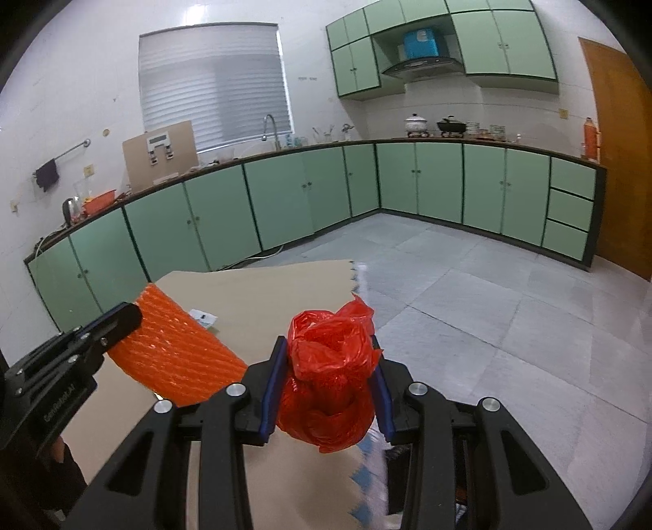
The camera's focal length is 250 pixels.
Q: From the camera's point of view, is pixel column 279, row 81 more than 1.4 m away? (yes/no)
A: yes
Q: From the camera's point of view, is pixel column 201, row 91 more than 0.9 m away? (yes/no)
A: yes
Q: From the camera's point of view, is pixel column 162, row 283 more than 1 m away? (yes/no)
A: no
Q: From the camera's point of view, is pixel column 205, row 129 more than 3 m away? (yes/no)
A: no
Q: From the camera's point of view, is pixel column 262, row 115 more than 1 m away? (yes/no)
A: yes
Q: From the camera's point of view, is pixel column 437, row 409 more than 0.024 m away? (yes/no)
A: yes
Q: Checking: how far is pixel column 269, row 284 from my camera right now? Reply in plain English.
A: The estimated depth of pixel column 269, row 284 from the camera is 0.49 m.
